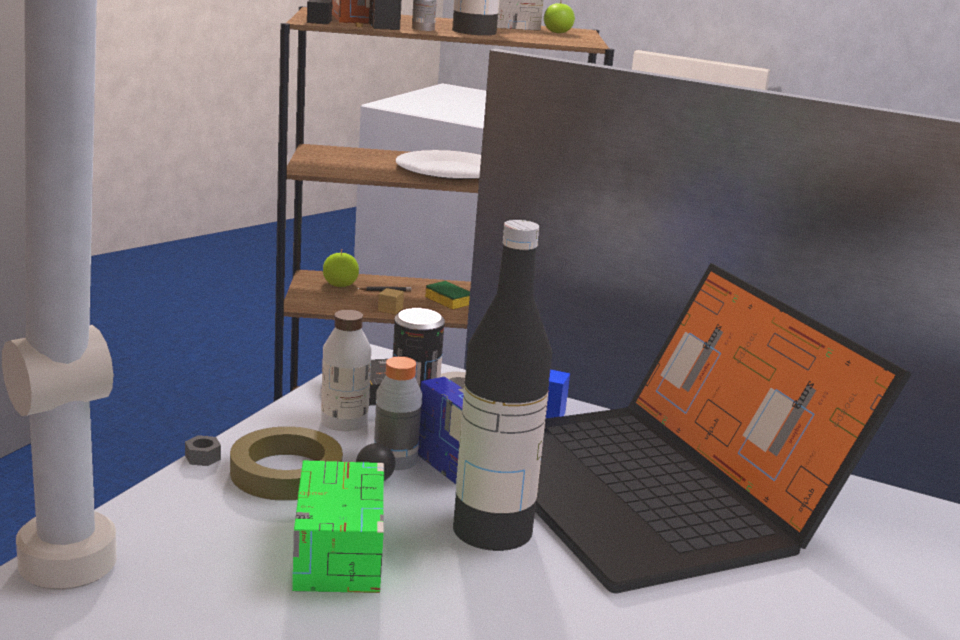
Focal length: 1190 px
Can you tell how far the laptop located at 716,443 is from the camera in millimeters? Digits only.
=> 1251
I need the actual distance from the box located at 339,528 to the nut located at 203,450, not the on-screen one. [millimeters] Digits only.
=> 258
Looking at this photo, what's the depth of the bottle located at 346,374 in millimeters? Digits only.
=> 1267
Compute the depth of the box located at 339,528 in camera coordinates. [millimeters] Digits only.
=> 993
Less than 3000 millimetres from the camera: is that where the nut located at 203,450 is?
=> Yes
